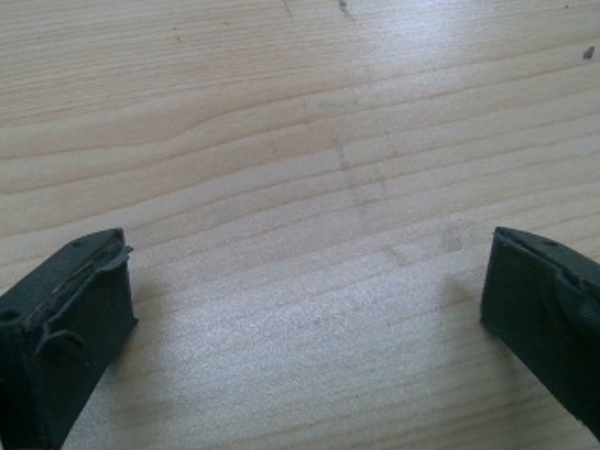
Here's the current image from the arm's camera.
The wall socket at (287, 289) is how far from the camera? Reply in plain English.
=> This photo doesn't show any wall socket.
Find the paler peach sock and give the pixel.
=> I can't spot any paler peach sock.
How much distance separates the camera from the table at (392, 57)? Reply in plain English.
=> Maybe 5.8 inches.
